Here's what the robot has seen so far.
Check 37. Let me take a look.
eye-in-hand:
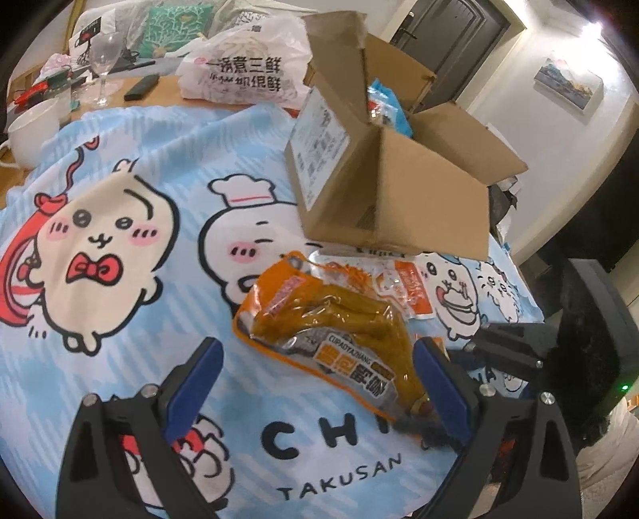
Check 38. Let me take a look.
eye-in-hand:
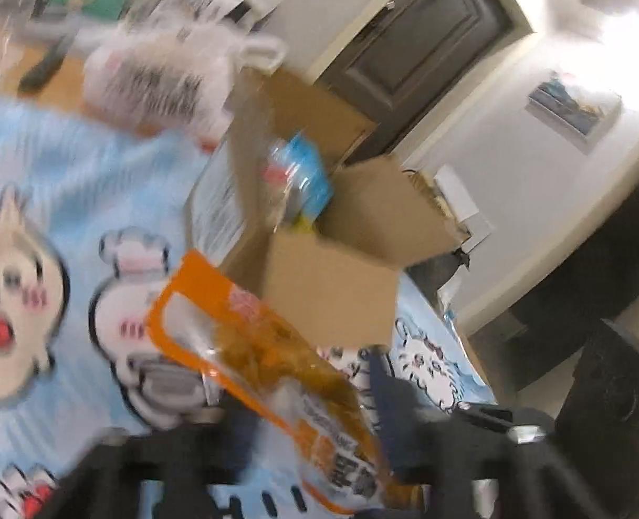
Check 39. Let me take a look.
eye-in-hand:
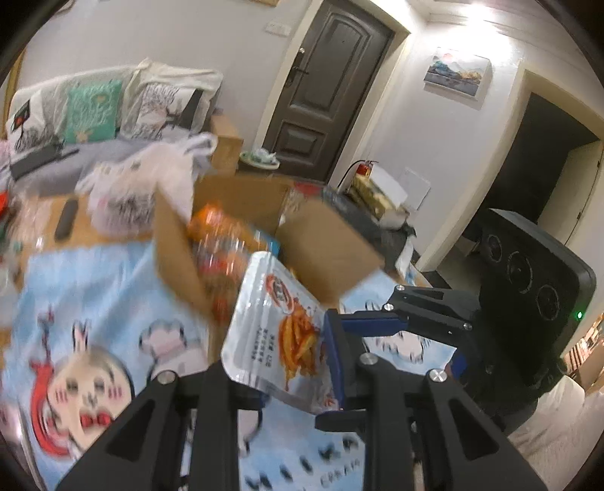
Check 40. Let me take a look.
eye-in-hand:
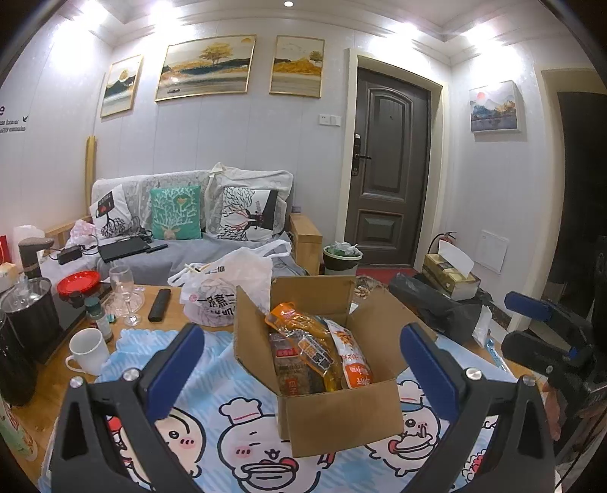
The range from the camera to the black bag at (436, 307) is 18.7 in.
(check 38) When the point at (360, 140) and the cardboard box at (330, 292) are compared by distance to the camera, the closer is the cardboard box at (330, 292).
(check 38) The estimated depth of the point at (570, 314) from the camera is 82.2 in.
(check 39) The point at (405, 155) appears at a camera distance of 69.7 in.
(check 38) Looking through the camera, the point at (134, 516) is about 1.9 in away.
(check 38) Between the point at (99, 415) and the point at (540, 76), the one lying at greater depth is the point at (540, 76).
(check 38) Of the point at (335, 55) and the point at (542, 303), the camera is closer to the point at (335, 55).
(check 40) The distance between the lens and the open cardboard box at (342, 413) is 8.1 in.
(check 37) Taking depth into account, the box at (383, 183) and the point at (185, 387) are 5.3 in apart.
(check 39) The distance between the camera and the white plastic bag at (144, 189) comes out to 11.7 in.
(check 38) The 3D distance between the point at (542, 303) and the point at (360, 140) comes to 112.4 in.
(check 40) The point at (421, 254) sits 88.2 in from the camera.
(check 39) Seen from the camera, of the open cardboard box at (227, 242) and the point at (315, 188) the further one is the point at (315, 188).
